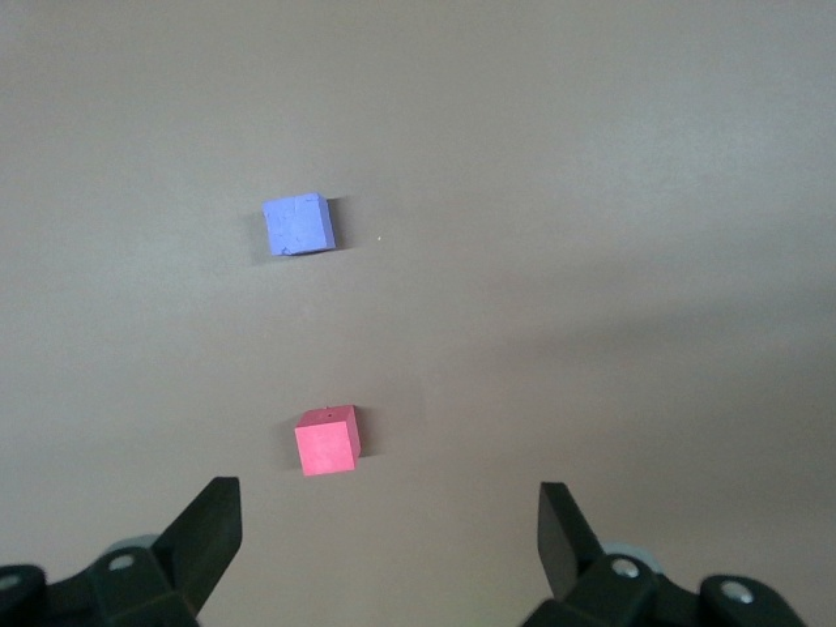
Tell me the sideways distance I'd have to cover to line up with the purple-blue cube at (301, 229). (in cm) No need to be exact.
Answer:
12 centimeters to the left
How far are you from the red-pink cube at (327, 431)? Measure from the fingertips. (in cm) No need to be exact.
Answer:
43 centimeters
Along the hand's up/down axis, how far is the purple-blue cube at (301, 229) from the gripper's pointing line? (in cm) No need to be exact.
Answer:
13 centimeters up
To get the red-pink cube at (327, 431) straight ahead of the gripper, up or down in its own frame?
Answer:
down
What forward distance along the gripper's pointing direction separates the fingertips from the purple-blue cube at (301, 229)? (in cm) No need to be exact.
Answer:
39 centimeters
